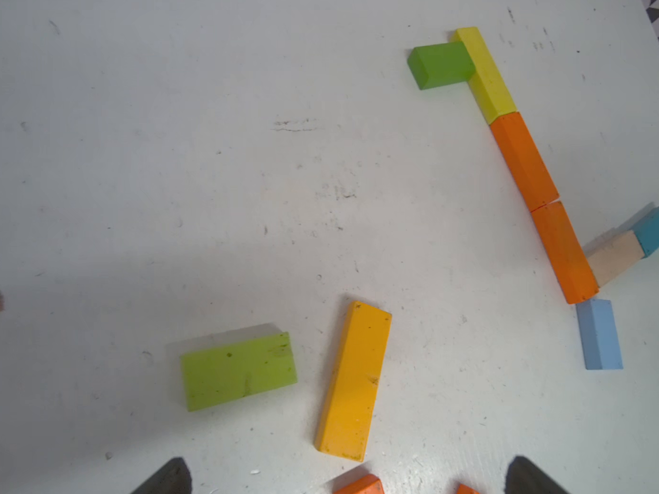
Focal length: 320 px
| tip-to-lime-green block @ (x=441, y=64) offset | 99 millimetres right, 123 millimetres up and 276 millimetres forward |
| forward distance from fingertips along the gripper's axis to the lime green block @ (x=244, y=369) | 79 millimetres |
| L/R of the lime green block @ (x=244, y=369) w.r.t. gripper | Left |
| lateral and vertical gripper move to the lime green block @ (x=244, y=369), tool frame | 49 millimetres left and 35 millimetres down |
